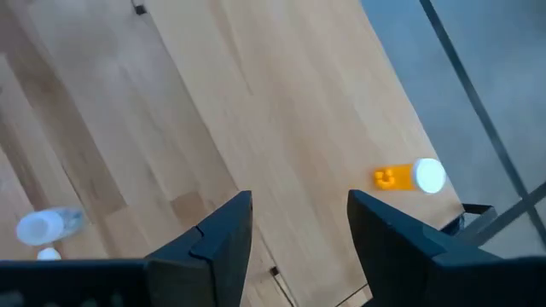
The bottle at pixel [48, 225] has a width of 3cm.
